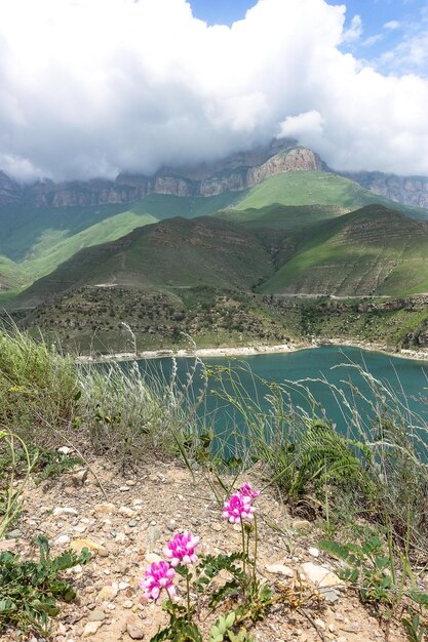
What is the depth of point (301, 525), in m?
3.182
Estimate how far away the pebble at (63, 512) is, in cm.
304.4
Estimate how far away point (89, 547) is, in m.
2.645
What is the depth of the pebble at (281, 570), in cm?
252.5
